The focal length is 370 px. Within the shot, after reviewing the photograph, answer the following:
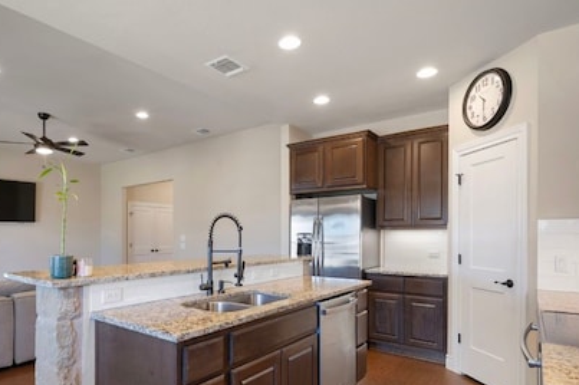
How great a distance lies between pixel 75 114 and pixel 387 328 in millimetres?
4572

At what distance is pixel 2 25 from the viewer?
8.35 ft

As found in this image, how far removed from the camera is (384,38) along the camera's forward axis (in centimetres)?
301

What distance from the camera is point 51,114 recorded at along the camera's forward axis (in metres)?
4.40

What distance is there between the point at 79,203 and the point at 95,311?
629cm

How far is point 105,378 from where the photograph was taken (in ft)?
5.27

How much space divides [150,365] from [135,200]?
21.4 feet

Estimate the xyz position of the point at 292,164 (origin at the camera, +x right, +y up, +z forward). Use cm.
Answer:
(-1, 33, 497)

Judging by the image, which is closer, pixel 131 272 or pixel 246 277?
pixel 131 272

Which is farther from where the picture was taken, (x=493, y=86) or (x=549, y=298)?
(x=493, y=86)

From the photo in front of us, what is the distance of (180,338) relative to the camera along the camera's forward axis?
1.39m

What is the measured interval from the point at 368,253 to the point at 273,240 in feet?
4.09

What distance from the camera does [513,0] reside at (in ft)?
8.83

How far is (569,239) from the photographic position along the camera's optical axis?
287cm

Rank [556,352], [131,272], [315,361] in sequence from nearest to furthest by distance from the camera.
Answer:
[556,352]
[131,272]
[315,361]

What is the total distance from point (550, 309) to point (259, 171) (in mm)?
3752

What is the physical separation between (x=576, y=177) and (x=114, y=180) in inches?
277

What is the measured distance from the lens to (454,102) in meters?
3.92

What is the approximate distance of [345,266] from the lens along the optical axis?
435cm

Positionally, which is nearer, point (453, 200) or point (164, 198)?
point (453, 200)

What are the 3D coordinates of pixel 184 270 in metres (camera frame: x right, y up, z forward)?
(-0.66, -0.49, 2.18)

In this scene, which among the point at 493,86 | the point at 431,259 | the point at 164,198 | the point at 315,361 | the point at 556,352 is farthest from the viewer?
the point at 164,198

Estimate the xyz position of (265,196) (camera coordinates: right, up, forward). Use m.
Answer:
(-0.38, -0.08, 5.16)
